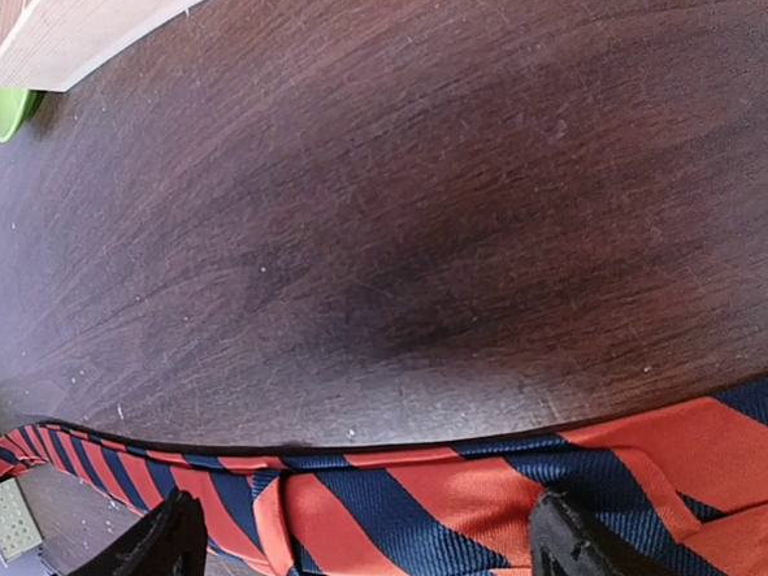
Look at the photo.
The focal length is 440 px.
- With x increasing rightward, is the step dx from the green plate at column 12, row 105 to the image centre positive?
- yes
- If you stood in front of the camera looking at it, would the green plate at column 12, row 105 be on your right?
- yes
